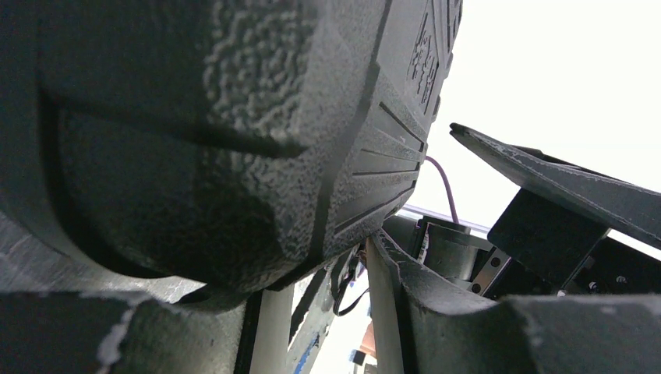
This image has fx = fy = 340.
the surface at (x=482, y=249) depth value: 378 mm.
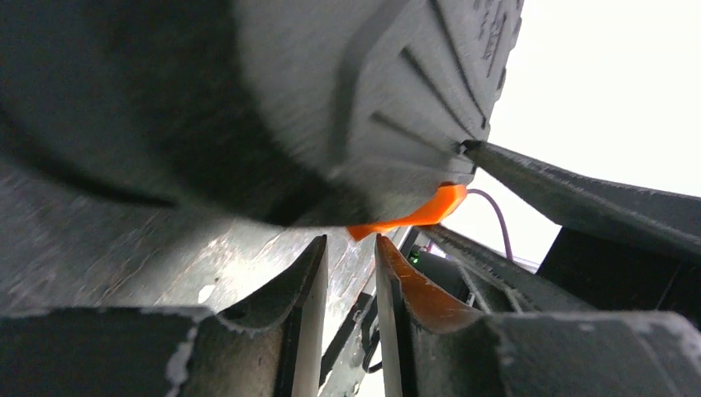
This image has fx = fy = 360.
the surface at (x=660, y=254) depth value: 130 mm.
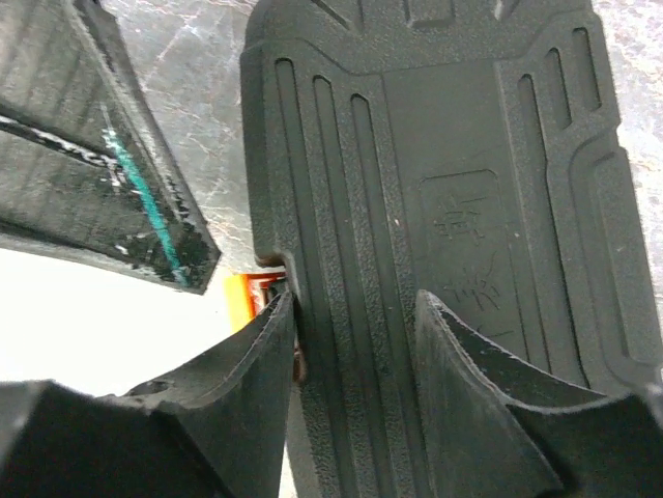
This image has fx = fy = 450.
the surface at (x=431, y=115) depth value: 155 mm.
